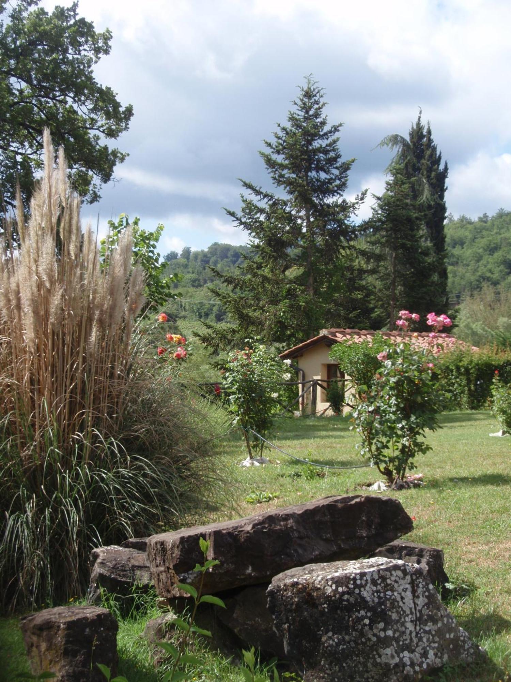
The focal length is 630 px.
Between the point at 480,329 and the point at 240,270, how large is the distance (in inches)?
630

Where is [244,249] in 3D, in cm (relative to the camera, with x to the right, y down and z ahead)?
(-59, -501, 3478)

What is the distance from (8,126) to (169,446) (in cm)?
1694

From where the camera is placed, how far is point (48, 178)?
446 cm

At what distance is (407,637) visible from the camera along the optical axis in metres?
2.73

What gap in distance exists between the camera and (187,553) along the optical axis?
3.26 m

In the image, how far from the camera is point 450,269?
57562mm

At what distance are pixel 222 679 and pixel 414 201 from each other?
33.6m

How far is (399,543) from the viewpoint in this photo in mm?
3916

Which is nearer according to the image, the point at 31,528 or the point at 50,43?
the point at 31,528

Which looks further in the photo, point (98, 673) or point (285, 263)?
point (285, 263)

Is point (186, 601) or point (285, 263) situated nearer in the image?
point (186, 601)

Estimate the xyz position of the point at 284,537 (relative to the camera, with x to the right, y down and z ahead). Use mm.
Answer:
(153, 1015, 3271)

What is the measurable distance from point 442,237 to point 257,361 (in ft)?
91.8

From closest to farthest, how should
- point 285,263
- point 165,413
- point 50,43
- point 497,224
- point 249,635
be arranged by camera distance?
point 249,635 < point 165,413 < point 50,43 < point 285,263 < point 497,224

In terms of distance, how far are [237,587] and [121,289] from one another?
204cm

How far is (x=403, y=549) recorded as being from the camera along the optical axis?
152 inches

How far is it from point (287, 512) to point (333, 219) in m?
26.0

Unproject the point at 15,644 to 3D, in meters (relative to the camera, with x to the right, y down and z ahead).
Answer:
(-1.25, 1.58, 3.29)

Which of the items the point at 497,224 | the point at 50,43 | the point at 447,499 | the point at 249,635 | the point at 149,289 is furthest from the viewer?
the point at 497,224

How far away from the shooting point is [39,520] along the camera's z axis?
12.7ft

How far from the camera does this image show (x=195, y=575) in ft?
10.7

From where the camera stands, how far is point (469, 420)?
1733cm
